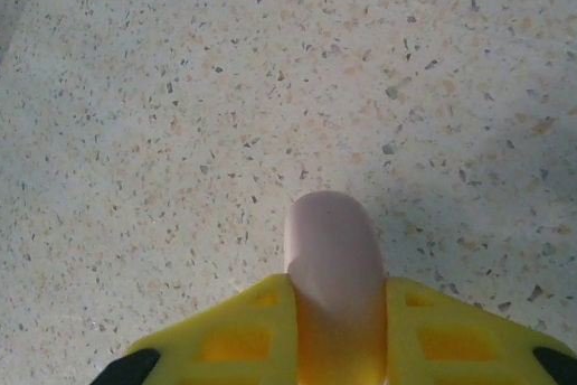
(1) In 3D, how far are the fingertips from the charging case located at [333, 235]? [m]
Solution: 0.015
